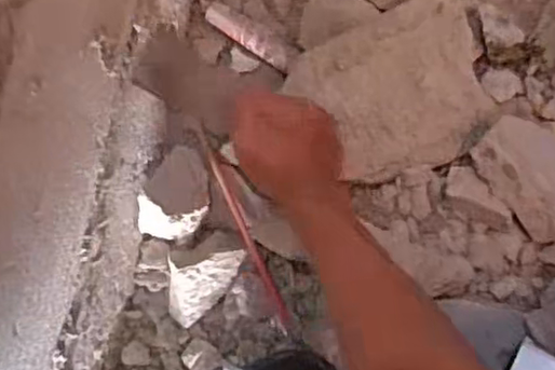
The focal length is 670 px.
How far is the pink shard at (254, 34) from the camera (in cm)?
67.7
